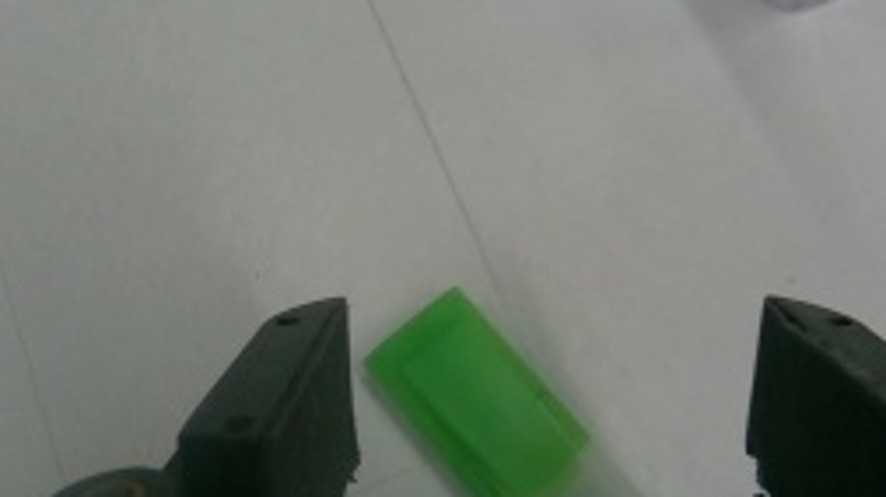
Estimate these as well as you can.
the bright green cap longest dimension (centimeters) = 4.1
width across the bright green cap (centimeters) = 2.3
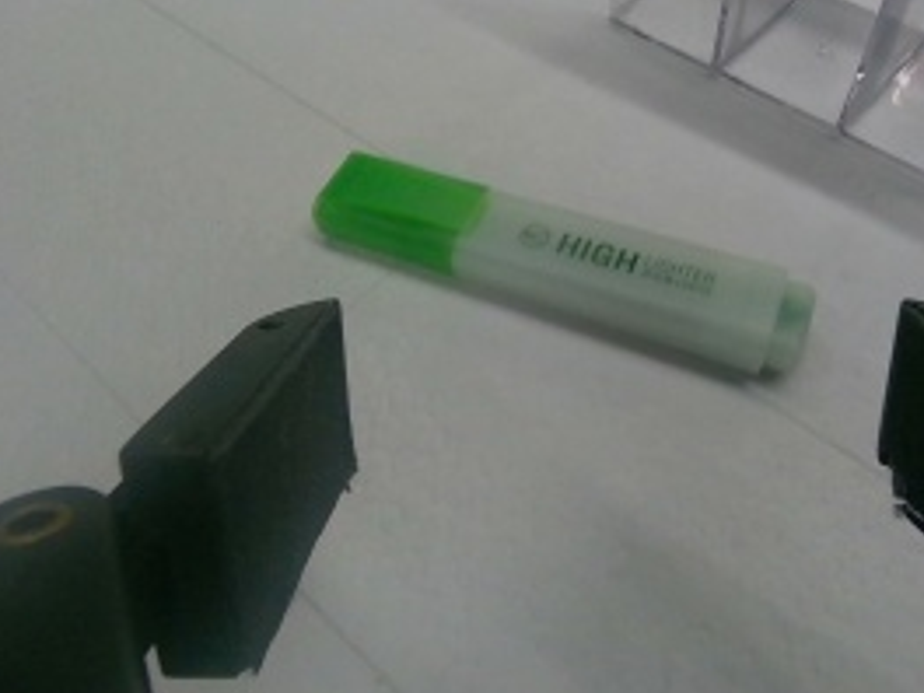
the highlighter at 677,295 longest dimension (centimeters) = 11.9
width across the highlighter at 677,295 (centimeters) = 2.4
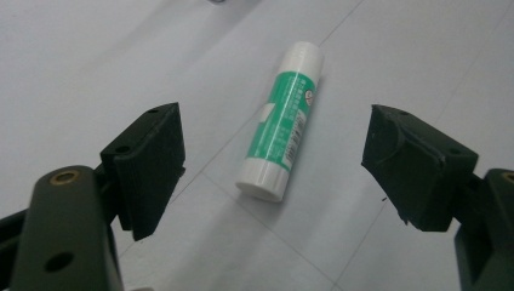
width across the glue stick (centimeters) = 2.4
